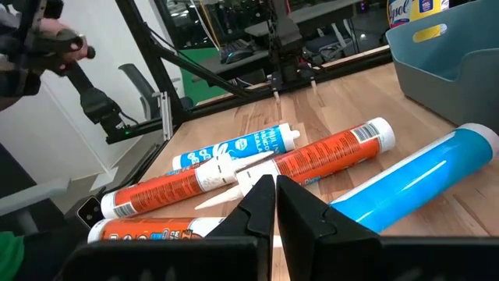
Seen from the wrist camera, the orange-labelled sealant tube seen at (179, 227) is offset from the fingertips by 97mm left.
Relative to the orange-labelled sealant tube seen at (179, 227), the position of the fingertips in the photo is higher.
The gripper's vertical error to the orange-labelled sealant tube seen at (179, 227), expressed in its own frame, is 143mm down.
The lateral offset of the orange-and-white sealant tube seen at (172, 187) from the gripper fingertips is 141mm left.
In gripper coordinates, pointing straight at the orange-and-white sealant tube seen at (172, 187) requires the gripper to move down.
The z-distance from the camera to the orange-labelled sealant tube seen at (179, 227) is 296mm.
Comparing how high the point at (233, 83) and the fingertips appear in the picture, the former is higher.
